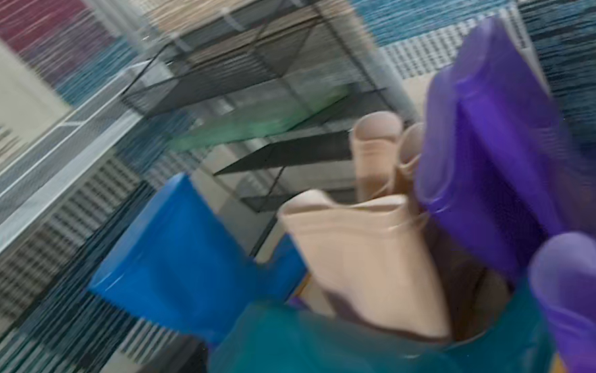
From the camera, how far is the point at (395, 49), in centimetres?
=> About 63.1 cm.
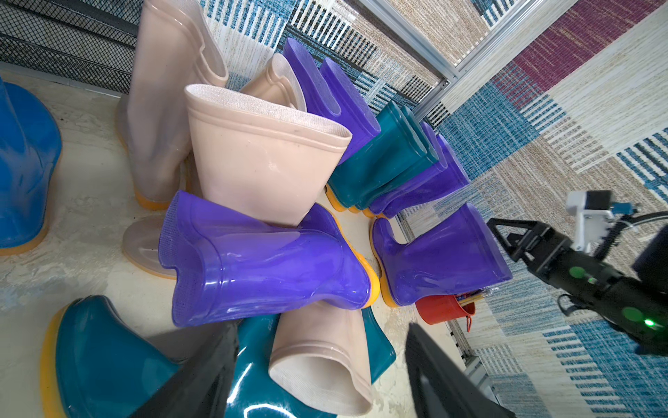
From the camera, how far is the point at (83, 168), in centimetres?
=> About 36.7 cm.
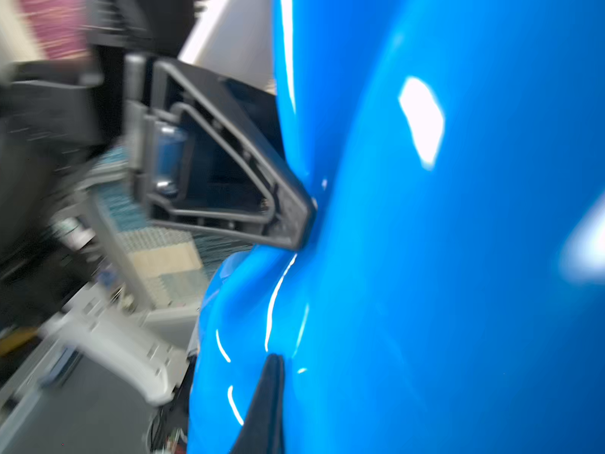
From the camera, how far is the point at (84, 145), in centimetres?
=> About 18.1 cm.
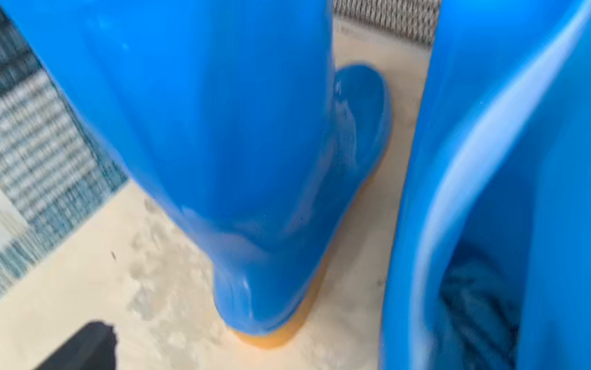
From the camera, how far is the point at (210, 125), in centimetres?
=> About 17.9 cm.
